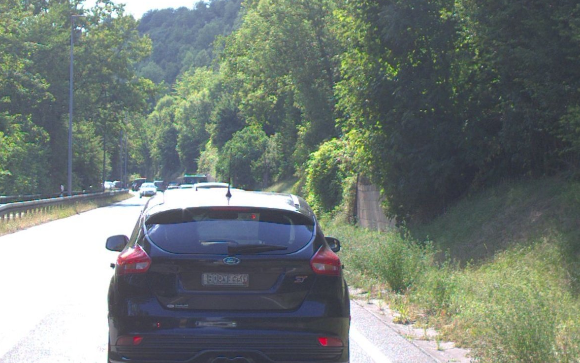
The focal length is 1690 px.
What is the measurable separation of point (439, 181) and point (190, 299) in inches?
910

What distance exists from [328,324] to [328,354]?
0.23 metres

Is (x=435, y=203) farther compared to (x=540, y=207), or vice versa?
(x=435, y=203)

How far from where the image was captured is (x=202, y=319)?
37.5ft

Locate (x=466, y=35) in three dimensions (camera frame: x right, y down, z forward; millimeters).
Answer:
(3401, -2809, 32806)

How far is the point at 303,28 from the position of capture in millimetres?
72882

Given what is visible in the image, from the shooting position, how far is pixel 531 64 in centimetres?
2770

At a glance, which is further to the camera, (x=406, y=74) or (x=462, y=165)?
(x=406, y=74)

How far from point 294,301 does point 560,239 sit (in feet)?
41.1

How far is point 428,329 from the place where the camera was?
1801cm

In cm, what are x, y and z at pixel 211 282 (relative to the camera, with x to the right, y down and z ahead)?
(-54, 70, 1164)

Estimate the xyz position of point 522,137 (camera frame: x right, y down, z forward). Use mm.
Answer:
(4375, -814, 31977)

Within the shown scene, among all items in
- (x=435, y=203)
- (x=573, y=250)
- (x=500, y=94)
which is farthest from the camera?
(x=435, y=203)

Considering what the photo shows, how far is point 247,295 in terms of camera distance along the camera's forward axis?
38.0 feet

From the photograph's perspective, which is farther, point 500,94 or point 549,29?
point 500,94

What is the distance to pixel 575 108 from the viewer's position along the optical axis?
26.9 metres

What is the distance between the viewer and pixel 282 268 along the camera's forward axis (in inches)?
458

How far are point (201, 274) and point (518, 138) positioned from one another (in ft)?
69.1

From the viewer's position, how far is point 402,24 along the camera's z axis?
3322 centimetres

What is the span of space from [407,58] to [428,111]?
1732 millimetres

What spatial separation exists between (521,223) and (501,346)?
13952 mm

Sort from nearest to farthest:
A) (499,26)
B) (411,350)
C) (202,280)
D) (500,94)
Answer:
(202,280) → (411,350) → (499,26) → (500,94)

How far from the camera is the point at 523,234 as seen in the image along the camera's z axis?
86.3ft
